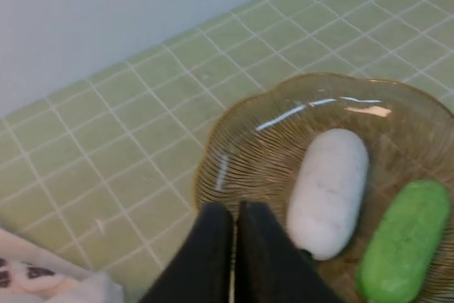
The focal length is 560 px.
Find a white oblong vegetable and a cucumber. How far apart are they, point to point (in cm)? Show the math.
White oblong vegetable: at (323, 206), depth ≈ 41.8 cm
Cucumber: at (409, 231), depth ≈ 40.4 cm
Gap across the image ≈ 6.0 cm
Depth gap = 41.8 - 40.4 = 1.4 cm
Distance = √(gap across the image² + depth gap²) = √(6.0² + 1.4²) = 6.2 cm
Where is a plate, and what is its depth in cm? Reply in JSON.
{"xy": [423, 144], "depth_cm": 47.8}
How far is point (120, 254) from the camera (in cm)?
45.9
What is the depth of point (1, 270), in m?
0.372
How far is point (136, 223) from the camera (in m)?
0.479
